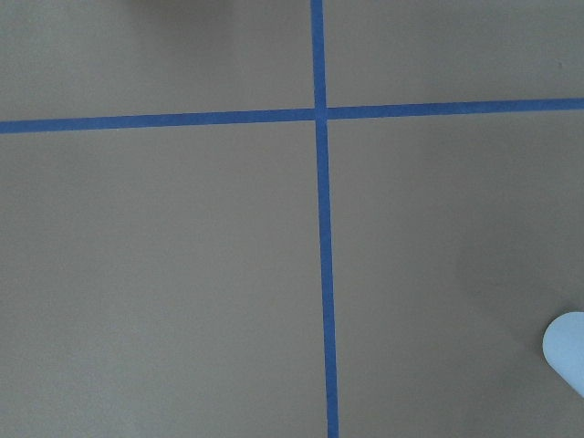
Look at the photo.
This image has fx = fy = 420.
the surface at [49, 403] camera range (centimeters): 37
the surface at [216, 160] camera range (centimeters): 36
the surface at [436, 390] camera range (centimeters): 38
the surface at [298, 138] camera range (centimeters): 36
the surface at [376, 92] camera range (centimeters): 36
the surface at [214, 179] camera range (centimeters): 36
